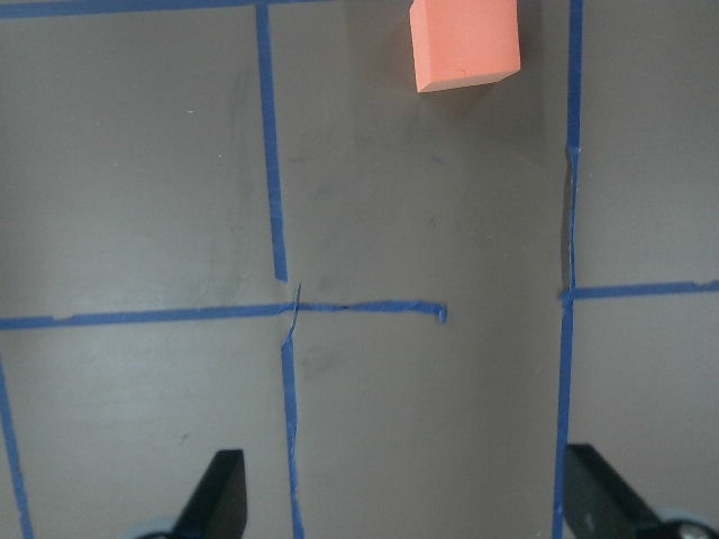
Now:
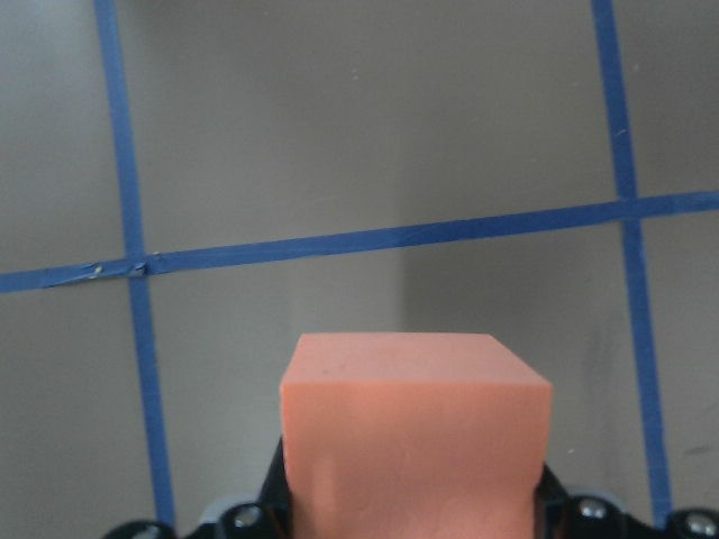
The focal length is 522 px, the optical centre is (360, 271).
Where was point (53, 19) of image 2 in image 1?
out of view
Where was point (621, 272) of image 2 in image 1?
[257, 42]
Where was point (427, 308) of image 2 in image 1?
[133, 58]
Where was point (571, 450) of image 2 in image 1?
[224, 157]
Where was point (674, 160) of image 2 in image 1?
out of view
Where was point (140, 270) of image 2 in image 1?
out of view
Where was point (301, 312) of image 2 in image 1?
[50, 56]
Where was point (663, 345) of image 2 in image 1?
[282, 92]
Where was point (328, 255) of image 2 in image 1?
[67, 17]
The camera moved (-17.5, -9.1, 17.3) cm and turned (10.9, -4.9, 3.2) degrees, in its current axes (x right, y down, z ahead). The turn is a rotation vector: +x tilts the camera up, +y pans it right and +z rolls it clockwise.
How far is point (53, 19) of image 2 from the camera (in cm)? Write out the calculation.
In image 1: out of view, so can't triangulate
Depth by eye ≈ 26.2 cm
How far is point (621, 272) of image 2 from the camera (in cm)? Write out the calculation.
In image 1: (257, 42)
Lens distortion: small
With the camera's turn undone = (257, 42) rotated by (-10.9, 4.9, -3.2) degrees = (299, 159)
Parallax in x = 299 - 621 = -322 px
Pixels from centre = 299 - 360 = -61 px
Depth = (focal length · move right - pixels from centre · move ahead) / parallax = (522 · (-17.5) - (-61) · 17.3) / (-322) = (-9135 - (-1055.3)) / (-322) = -8079.7 / (-322) = 25.1 cm
